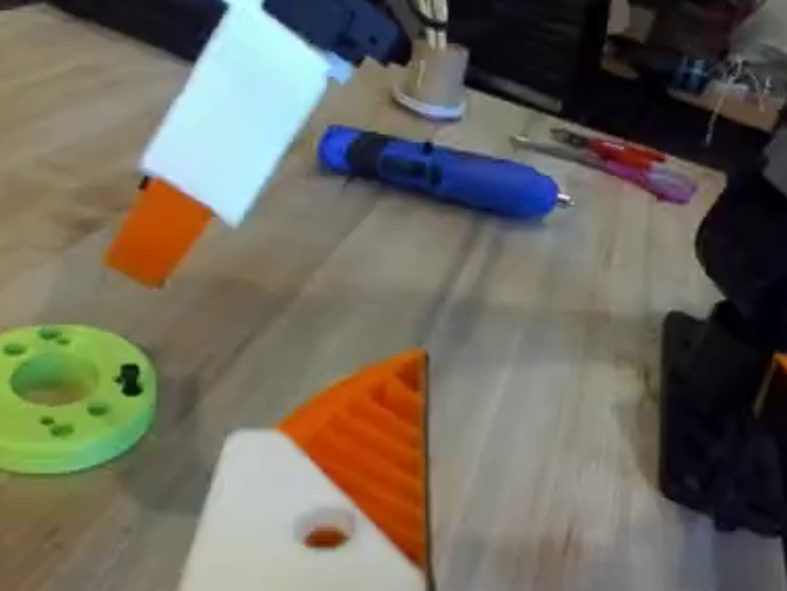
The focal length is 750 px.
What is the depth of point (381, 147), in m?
0.633
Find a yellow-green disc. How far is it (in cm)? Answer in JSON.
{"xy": [52, 393], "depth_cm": 36.9}
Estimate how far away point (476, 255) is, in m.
0.592
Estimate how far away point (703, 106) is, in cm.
196.9
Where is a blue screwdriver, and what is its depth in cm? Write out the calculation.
Pixel: (436, 172)
Opposite edges: (437, 200), (450, 147)
Apparent size = sqrt((450 - 437)^2 + (200 - 147)^2) = 55 px
True size: about 4.5 cm
Distance = focal length * true size / apparent size = 750 * 4.5 / 55 = 61.4 cm
